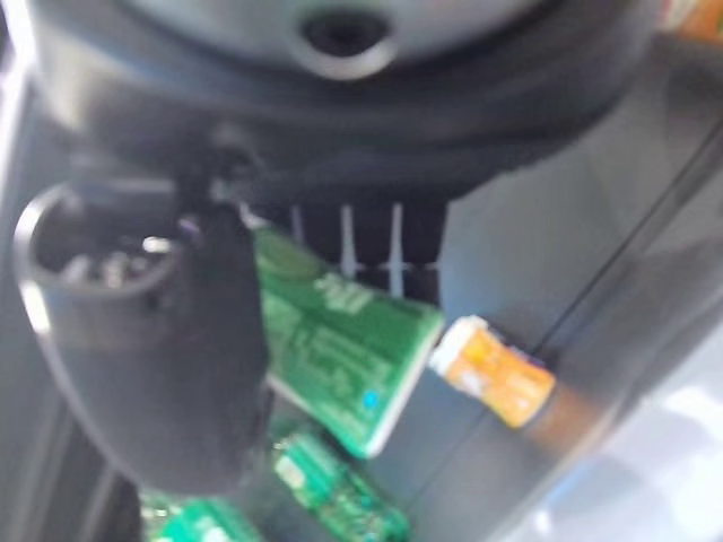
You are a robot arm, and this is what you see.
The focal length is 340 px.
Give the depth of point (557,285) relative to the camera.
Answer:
30.0 centimetres
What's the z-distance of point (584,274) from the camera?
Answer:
28.9 centimetres
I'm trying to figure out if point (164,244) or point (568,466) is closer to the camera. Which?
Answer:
point (164,244)
